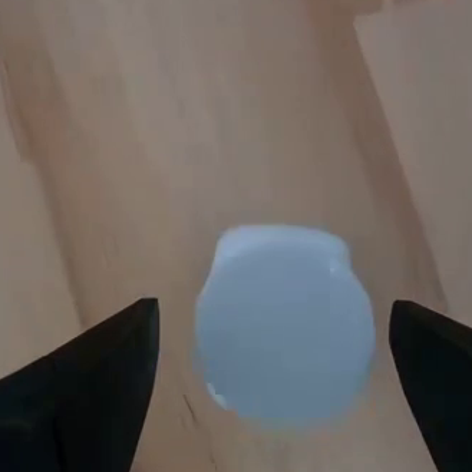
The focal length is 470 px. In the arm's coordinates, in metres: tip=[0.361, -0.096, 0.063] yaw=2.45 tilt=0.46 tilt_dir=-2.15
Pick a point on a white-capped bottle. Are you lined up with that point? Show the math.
White-capped bottle: pixel (284, 326)
Where the gripper would land: (284, 324)
Offset right in the image: about 0.000 m
Offset up in the image: about 0.001 m
Image right, in the arm's axes = (cos(yaw), sin(yaw)) = (cos(2.45), sin(2.45)) = (-0.770, 0.638)
Image up, in the arm's axes = (-sin(yaw), cos(yaw)) = (-0.638, -0.770)
Move = offset right * image right + offset up * image up = 0.000 * (-0.770, 0.638) + 0.001 * (-0.638, -0.770) = (-0.001, -0.001) m
New position = tip + move = (0.361, -0.096) + (-0.001, -0.001) = (0.360, -0.097) m
Distance to move = sqrt((-0.001)^2 + (-0.001)^2) = 0.001 m
Lined up (within 0.02 m)? 0.001 < 0.02, so yes
